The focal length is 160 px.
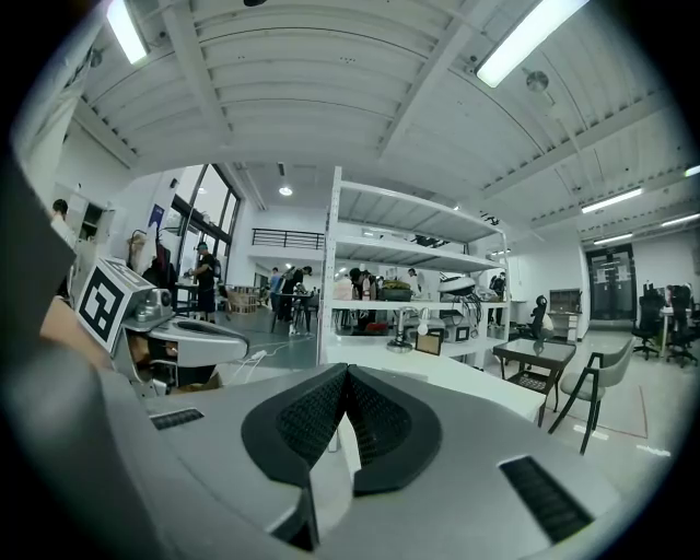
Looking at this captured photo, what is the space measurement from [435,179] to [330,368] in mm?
2831

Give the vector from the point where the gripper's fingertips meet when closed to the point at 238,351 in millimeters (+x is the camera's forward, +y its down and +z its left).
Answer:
(36, 21, 107)

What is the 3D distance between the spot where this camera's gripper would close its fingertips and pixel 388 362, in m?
0.702

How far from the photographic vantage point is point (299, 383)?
2.85 inches

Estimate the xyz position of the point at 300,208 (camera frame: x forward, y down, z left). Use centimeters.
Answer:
(645.2, -297.7, 209.2)

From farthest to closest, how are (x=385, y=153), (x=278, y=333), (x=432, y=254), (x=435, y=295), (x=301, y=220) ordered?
(x=301, y=220), (x=435, y=295), (x=278, y=333), (x=385, y=153), (x=432, y=254)

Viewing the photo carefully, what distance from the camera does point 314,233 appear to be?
20.812 feet

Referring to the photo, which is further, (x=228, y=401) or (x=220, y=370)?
(x=220, y=370)

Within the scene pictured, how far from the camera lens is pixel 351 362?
0.688 metres

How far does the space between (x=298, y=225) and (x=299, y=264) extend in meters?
1.577

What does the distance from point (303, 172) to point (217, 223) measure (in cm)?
333.5

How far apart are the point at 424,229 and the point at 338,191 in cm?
115.9

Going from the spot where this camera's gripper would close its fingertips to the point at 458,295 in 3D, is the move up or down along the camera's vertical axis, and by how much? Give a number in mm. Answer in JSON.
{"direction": "down", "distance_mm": 89}

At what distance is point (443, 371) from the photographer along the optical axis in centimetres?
57.4

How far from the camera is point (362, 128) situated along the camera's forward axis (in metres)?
1.470

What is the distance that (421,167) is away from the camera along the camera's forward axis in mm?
1969

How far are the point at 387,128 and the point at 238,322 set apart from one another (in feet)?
14.469

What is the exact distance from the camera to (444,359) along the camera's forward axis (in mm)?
704

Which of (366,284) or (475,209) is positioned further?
(475,209)

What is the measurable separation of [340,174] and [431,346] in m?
1.252

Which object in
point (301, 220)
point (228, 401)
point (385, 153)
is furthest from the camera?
point (301, 220)

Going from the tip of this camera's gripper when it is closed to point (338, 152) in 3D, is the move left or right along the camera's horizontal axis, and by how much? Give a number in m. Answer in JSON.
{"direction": "left", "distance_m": 0.128}

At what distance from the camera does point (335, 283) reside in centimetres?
118.0

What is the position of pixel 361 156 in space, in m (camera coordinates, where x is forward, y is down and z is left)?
(1.712, -1.469, -0.136)

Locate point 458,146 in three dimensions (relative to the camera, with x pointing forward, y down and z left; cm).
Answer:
(147.9, -164.2, -133.8)

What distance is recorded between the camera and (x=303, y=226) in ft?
20.812

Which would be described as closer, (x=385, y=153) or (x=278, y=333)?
(x=385, y=153)
